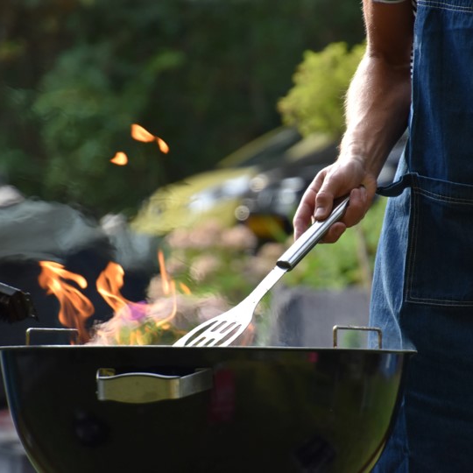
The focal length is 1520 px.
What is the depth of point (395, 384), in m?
2.003
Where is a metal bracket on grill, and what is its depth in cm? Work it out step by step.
Position in the image: (150, 385)
Opposite edges: (97, 388), (211, 384)
Size in the image = √((211 - 97)² + (388 - 384)²) = 114 px
Real size ≈ 14.2 cm
Depth = focal length × real size / size in the image = 1520 × 14.2 / 114 = 189.3 cm
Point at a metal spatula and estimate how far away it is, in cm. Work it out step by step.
Position in the image: (247, 307)
Opposite edges: (173, 345), (347, 205)
Size in the image = √((347 - 173)² + (345 - 205)²) = 223 px
Real size ≈ 31.4 cm
Depth = focal length × real size / size in the image = 1520 × 31.4 / 223 = 214.0 cm
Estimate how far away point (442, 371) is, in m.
2.264
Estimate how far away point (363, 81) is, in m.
2.492
